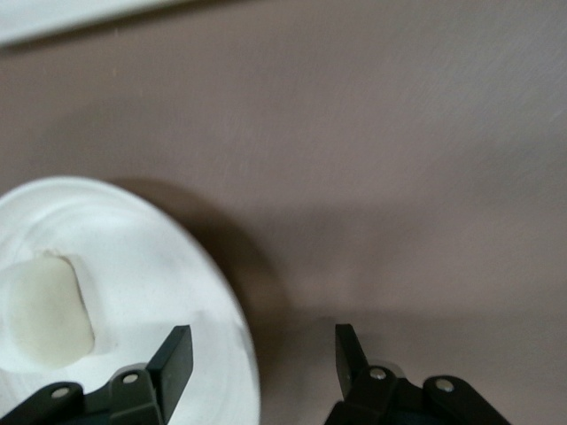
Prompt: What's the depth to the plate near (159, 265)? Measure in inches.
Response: 7.0 inches

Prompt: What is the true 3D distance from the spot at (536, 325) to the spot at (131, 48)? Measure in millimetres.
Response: 227 millimetres

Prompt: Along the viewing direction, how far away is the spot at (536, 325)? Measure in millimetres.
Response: 142 millimetres

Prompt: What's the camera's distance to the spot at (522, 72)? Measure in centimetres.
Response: 13.0 centimetres

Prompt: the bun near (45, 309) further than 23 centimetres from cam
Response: no

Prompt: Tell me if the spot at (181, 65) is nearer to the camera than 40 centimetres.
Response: yes

